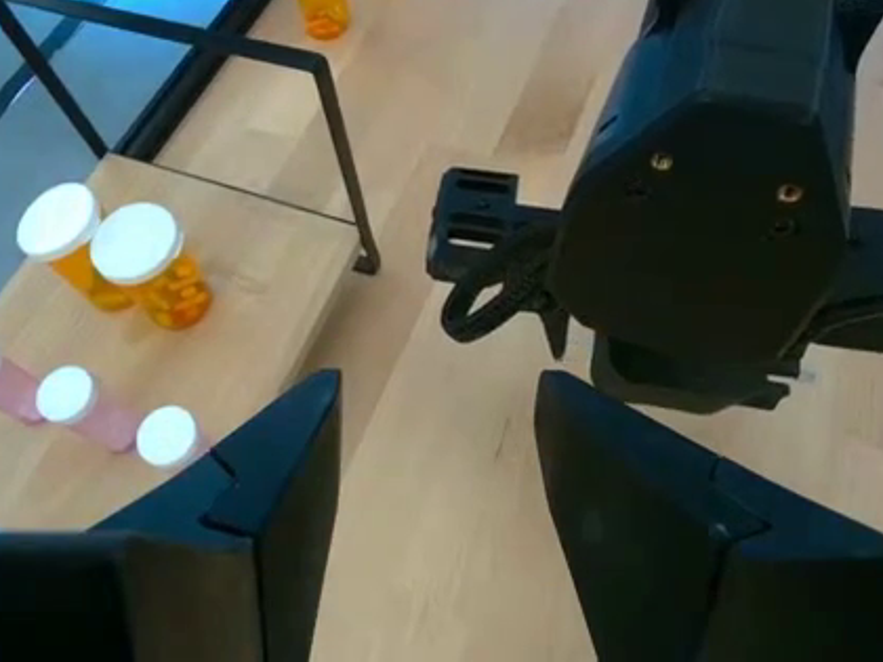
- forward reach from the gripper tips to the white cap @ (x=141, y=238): 23.6 cm
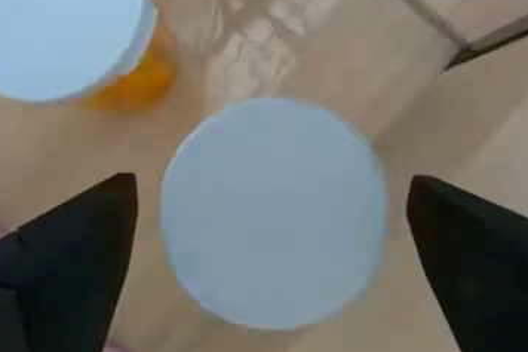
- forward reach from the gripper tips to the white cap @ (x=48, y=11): 0.7 cm
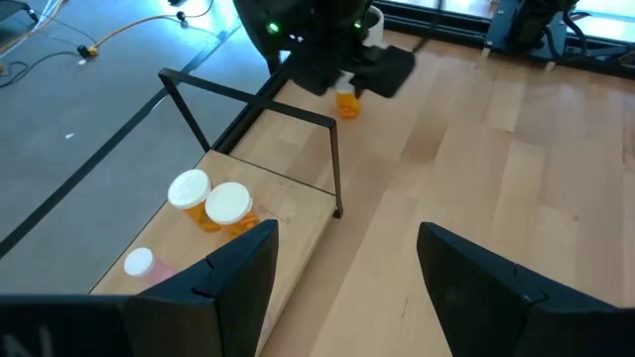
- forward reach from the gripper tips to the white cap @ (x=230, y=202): 19.7 cm
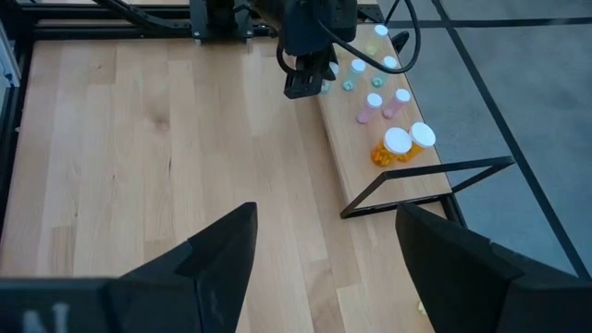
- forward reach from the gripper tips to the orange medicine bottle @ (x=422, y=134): 37.2 cm
